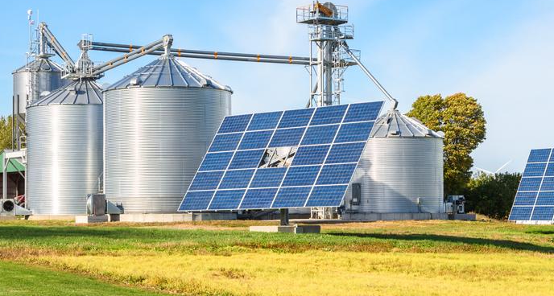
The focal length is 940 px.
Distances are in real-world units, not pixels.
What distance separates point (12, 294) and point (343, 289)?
9225 millimetres

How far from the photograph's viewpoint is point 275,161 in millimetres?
47191

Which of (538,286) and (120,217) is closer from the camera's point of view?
(538,286)

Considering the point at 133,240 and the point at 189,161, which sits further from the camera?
the point at 189,161

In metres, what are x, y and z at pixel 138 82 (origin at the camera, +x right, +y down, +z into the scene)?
(-10.41, -4.94, 70.82)

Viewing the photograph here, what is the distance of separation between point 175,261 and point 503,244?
803 inches

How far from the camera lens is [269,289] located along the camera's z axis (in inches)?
1041

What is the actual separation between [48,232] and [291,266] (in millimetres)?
18314

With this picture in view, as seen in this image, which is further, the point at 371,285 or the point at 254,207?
the point at 254,207

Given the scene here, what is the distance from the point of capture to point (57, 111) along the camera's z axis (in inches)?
3079

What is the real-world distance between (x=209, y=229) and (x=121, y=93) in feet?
69.5

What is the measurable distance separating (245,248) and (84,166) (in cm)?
3909

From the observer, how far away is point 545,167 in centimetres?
6772

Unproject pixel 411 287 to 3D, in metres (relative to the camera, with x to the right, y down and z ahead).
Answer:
(3.96, 4.13, 27.79)

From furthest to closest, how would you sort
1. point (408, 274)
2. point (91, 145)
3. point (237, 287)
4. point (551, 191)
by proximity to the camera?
point (91, 145), point (551, 191), point (408, 274), point (237, 287)

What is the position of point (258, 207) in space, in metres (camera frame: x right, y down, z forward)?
(-0.89, 2.79, 44.19)

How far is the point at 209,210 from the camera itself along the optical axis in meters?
46.0

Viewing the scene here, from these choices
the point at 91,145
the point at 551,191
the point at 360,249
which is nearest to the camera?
the point at 360,249

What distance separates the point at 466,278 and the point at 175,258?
427 inches

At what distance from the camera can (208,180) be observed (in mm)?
49075

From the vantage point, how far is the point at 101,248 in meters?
38.0

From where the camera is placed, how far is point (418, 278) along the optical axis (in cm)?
3114

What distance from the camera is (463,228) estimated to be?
64.0m
